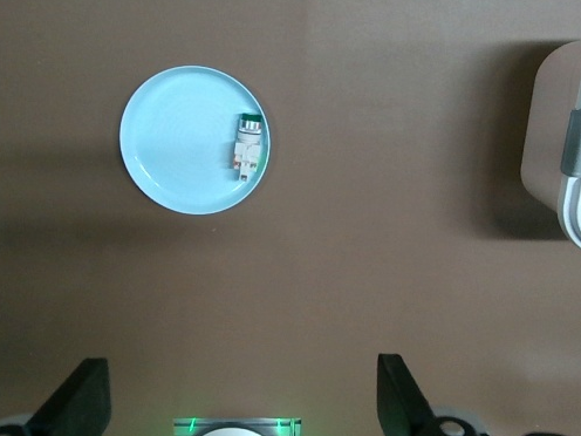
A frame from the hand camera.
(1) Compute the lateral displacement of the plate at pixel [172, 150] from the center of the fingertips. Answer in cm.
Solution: left 12.0
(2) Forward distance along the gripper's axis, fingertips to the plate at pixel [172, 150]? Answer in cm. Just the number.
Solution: 42.1
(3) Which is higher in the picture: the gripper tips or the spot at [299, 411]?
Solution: the gripper tips
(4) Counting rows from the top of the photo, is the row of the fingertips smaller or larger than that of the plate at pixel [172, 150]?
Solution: larger
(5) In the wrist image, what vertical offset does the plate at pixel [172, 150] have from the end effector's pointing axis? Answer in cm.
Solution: up 8.2
